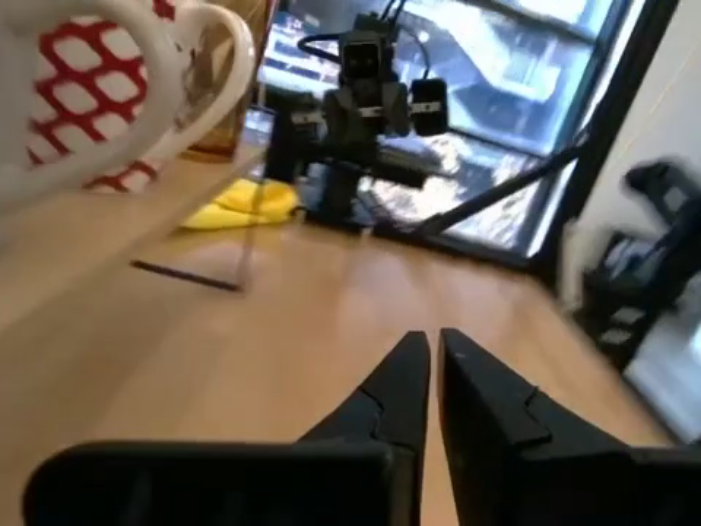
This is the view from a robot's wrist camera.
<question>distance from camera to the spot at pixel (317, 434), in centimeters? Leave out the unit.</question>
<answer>6.1</answer>
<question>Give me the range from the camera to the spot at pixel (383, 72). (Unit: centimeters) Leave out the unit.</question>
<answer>54.1</answer>
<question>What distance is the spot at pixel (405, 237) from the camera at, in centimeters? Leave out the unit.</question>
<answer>78.6</answer>
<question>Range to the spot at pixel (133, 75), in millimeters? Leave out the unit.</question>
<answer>218</answer>
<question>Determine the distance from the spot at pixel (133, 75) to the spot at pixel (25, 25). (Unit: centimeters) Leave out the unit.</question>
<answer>8.9</answer>
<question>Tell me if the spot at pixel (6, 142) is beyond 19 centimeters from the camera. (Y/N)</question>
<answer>N</answer>
